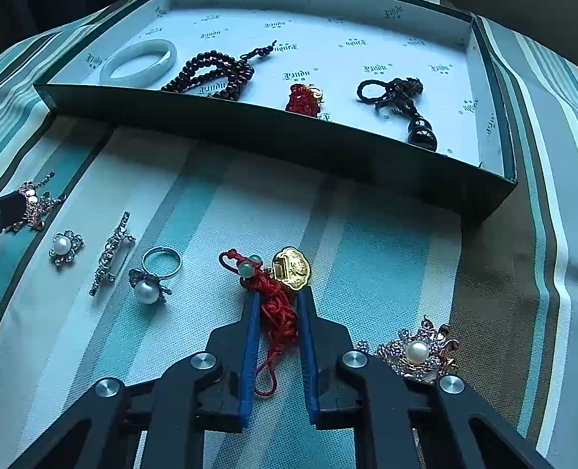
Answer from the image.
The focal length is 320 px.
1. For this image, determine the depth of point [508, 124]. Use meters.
The camera is 0.132m from point [508, 124].
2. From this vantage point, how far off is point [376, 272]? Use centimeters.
13.6cm from the camera.
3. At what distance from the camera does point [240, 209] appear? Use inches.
6.0in or so.
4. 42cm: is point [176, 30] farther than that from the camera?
no
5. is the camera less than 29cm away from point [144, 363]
yes
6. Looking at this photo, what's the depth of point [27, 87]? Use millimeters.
About 232mm.
